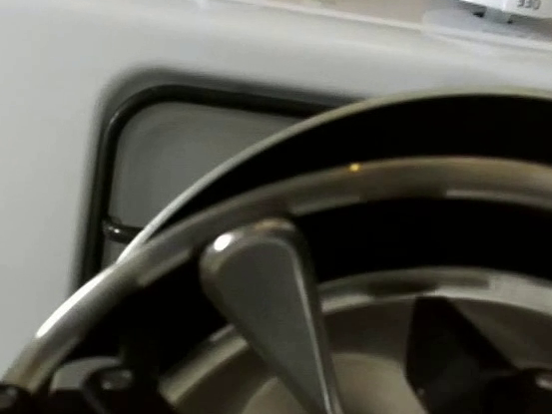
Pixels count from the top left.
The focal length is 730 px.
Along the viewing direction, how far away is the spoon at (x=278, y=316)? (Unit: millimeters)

156 mm

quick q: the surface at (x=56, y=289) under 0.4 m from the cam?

yep

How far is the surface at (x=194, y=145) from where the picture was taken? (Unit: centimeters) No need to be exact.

29 cm

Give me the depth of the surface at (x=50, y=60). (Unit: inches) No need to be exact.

11 in

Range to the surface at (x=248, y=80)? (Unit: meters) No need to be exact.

0.29 m

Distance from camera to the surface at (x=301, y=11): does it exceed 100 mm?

yep

